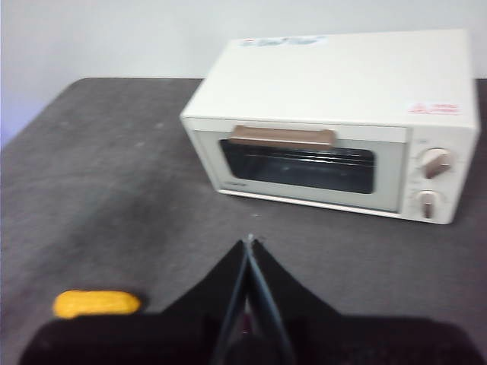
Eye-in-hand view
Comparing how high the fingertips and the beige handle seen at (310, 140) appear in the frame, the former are lower.
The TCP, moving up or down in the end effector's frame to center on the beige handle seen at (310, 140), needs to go 2.9 centimeters down.
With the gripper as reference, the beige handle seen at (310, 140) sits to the right.
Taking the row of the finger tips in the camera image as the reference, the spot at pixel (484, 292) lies below it.
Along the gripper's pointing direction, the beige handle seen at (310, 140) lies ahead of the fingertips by 28.1 centimeters.
